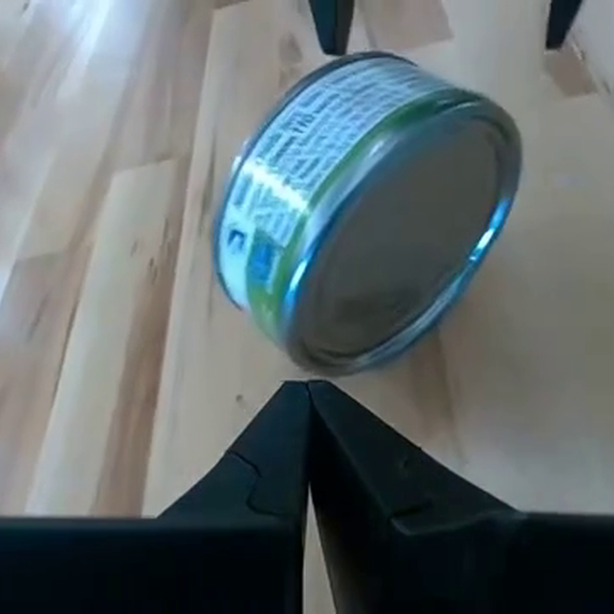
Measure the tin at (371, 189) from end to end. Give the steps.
True span ≈ 7.3 cm
Edges: (277, 342), (440, 78)
Span in the image = √((440 - 277)² + (342 - 78)²) = 310 px
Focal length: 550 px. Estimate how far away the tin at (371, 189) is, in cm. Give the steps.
Distance from the camera = focal length · true span / span in the image = 550 · 7.3 / 310 = 13.0 cm
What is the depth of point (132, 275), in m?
0.24
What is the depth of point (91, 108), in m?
0.33
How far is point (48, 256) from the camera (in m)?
0.26
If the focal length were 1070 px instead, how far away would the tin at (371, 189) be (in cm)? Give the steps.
Distance from the camera = focal length · true span / span in the image = 1070 · 7.3 / 310 = 25.2 cm
